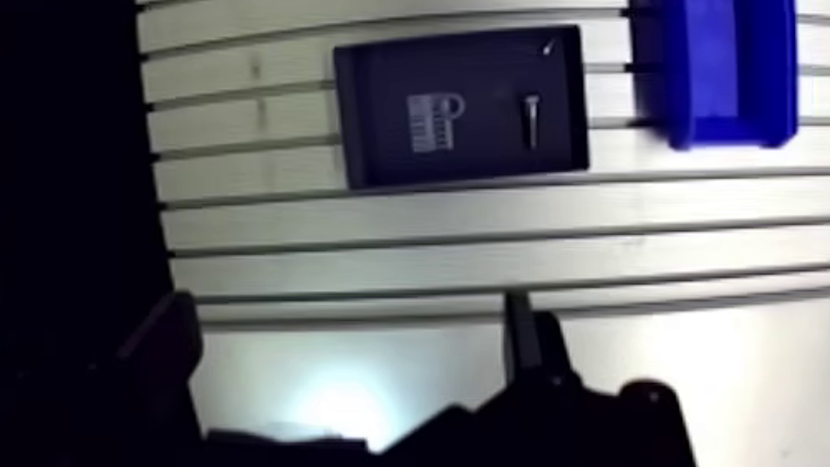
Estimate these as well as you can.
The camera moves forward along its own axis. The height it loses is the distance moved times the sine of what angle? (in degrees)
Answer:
75
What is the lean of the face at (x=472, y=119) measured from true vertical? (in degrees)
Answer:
88
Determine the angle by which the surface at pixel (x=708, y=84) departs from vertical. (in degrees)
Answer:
89
